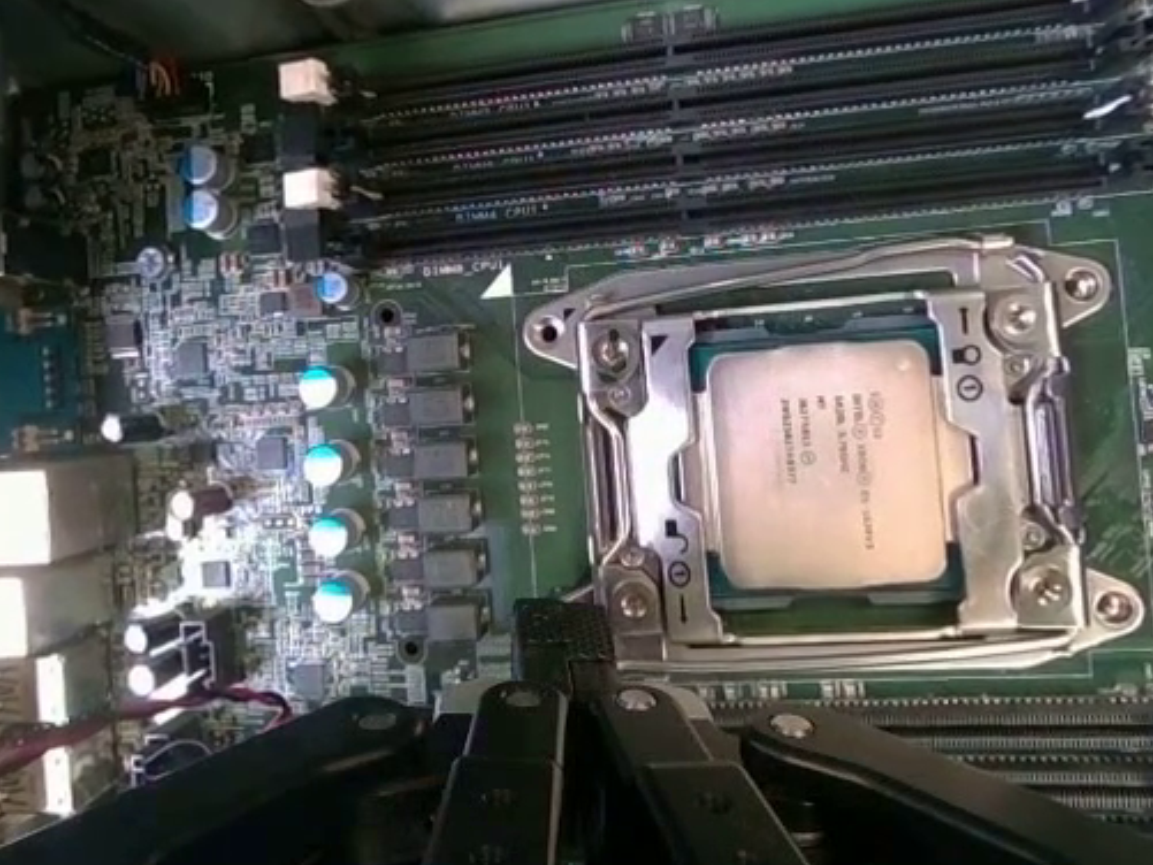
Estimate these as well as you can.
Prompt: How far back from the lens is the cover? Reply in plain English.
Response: Looks like 16.4 cm.

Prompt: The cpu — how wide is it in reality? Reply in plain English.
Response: Just about 3.9 cm.

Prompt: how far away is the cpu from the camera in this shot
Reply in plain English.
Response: 15.8 cm, roughly.

